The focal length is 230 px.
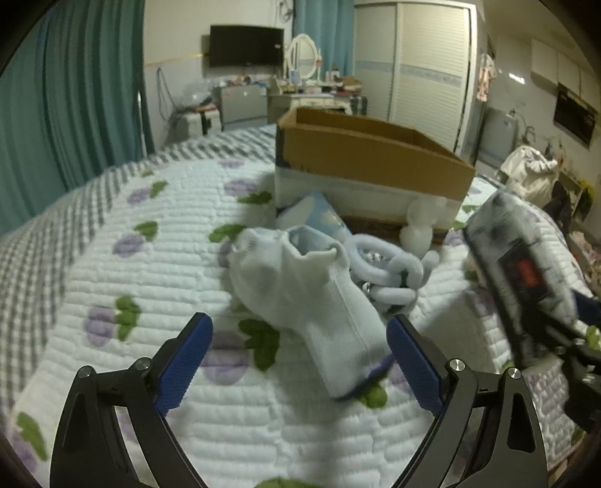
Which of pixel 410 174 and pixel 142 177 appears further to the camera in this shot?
pixel 142 177

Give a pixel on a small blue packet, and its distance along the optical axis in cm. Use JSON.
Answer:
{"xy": [316, 214], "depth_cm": 19.8}

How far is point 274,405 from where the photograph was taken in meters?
0.13

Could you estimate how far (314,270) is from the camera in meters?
0.13

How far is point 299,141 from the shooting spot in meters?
0.19

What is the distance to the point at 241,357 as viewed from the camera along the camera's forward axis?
0.15 m

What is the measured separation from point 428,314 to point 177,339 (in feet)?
0.58

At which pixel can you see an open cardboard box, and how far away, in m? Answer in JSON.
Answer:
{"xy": [368, 158], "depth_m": 0.190}

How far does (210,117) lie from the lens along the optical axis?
4.504 feet

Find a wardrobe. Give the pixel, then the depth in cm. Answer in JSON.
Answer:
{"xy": [425, 75], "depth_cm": 150.3}

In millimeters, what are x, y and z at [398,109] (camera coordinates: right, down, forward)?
(1073, -1532, 1958)

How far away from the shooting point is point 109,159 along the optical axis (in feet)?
4.41

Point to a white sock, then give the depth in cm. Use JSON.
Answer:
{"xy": [316, 297], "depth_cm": 12.9}

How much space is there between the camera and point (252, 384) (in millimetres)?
139

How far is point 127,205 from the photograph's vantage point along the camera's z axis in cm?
26.8

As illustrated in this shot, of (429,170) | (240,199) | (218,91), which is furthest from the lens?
(218,91)

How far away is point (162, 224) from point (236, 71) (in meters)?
2.08

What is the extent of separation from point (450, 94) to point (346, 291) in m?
2.40

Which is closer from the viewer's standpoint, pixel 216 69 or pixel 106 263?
pixel 106 263

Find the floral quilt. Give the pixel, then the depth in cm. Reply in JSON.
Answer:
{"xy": [150, 293], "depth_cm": 18.3}

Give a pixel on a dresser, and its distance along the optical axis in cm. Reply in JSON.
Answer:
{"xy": [308, 98], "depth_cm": 171.5}

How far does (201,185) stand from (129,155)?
75.15 inches

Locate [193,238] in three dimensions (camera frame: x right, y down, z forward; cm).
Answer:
(-11.4, -1.5, 23.4)
